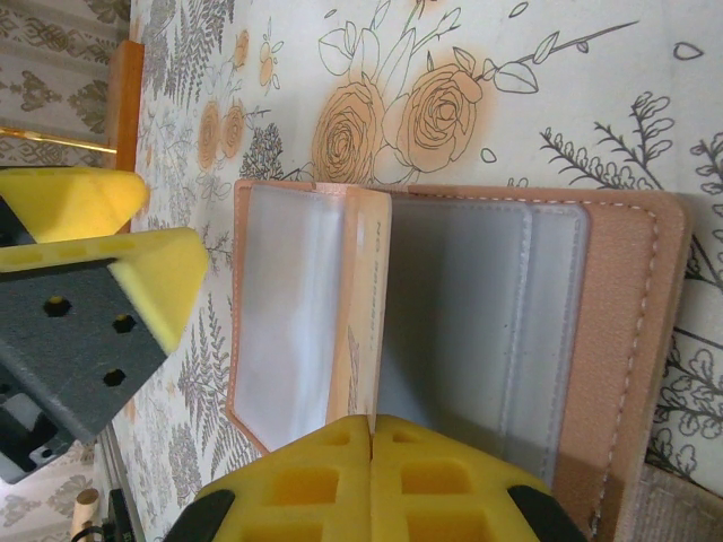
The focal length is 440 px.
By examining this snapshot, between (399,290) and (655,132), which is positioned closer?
(655,132)

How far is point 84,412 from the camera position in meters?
0.127

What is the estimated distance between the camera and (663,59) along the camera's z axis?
0.226 ft

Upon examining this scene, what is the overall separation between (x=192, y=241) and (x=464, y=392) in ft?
0.342

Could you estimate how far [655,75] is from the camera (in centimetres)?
7.0

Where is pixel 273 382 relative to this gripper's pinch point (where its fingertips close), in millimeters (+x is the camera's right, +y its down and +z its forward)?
(-36, 7, 76)

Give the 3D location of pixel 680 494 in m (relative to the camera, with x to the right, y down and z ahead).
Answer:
(0.047, 0.033, 0.065)

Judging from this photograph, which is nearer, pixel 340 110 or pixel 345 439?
pixel 345 439

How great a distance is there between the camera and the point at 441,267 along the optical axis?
0.100 meters

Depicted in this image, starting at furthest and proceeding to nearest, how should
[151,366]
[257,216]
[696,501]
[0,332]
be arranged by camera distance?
[257,216] → [151,366] → [0,332] → [696,501]

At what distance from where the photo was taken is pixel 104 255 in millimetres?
125

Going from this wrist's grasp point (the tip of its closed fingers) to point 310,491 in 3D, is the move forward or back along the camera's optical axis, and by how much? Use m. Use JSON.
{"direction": "back", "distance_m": 0.020}

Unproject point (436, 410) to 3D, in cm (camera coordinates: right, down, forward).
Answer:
(1.6, 3.1, 9.9)

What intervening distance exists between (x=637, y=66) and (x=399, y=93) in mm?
62

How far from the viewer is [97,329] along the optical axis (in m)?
0.122

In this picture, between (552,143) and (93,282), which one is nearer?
(552,143)

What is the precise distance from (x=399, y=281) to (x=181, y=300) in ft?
0.247

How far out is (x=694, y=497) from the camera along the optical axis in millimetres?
64

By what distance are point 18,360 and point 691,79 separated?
0.513ft

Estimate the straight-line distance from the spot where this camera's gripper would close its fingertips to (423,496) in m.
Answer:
0.032

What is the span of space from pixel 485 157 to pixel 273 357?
0.112m

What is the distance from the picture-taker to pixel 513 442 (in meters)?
0.084

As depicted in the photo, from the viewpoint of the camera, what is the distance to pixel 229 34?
0.233m

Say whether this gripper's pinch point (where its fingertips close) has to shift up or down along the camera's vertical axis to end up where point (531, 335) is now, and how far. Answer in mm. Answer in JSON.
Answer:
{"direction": "up", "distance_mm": 24}

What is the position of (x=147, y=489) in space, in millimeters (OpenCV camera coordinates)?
(-179, 180, 359)

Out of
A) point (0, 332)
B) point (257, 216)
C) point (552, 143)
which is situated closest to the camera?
point (552, 143)

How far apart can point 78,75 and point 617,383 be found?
2.295 feet
